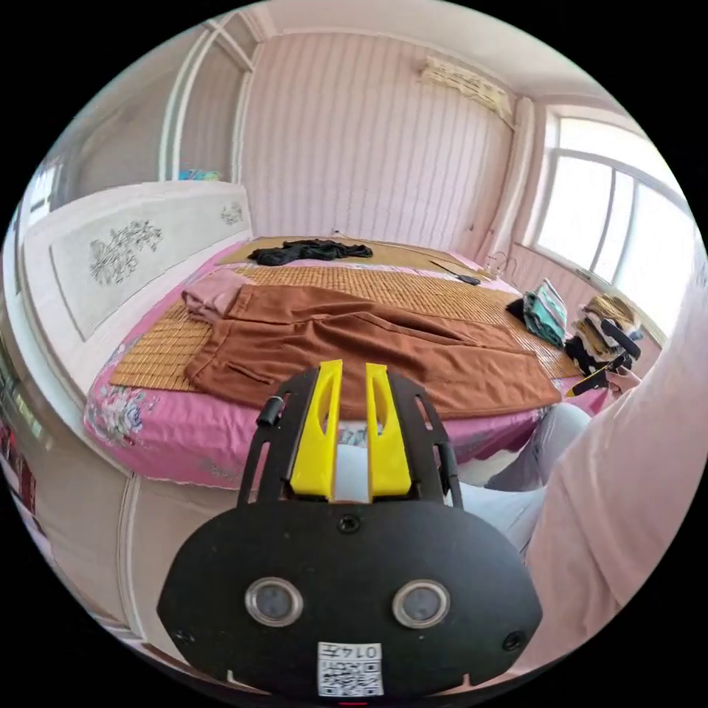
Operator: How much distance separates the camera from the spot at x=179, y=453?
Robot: 0.34 m.
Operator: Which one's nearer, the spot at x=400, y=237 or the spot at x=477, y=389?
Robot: The spot at x=477, y=389.
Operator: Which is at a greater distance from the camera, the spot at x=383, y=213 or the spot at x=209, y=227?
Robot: The spot at x=383, y=213.
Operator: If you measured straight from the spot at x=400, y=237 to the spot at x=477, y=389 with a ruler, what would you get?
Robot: 2.15 m.
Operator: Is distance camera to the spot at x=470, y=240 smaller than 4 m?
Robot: Yes.
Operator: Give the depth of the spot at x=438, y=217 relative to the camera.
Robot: 1.90 m.
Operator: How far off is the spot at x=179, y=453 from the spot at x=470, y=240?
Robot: 3.08 m.
